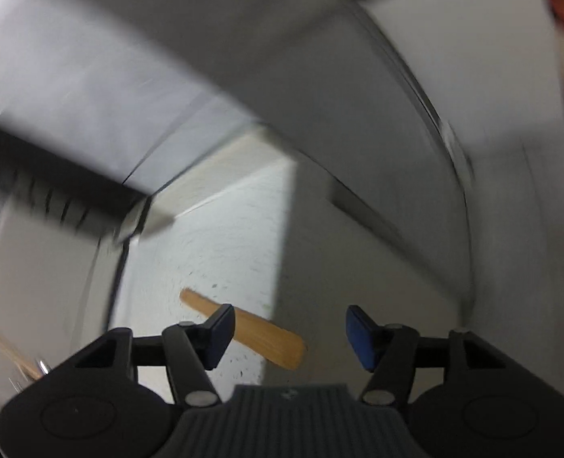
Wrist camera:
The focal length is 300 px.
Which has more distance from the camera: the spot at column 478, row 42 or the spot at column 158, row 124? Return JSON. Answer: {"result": "spot at column 478, row 42"}
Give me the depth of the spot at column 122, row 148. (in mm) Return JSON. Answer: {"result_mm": 287}
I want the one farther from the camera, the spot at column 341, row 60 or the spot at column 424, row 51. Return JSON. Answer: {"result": "spot at column 424, row 51"}
